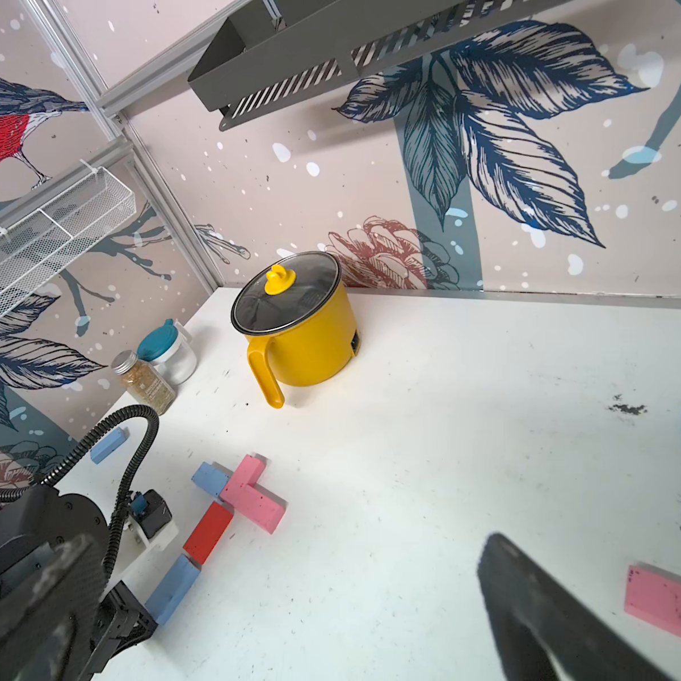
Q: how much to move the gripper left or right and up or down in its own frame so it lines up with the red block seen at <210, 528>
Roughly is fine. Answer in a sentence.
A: The gripper should go 10cm left and 31cm down.
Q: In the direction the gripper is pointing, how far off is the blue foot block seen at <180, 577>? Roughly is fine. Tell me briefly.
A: 21cm forward.
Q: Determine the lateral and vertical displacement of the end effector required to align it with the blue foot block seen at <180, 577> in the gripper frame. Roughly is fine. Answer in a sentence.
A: Move 13cm left and 33cm down.
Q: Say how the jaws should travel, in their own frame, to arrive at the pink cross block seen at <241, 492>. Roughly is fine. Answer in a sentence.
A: It's 6cm left, 29cm down and 28cm forward.
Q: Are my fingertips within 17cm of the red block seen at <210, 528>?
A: Nope.
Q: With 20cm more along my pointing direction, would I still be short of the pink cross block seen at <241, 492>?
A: Yep.
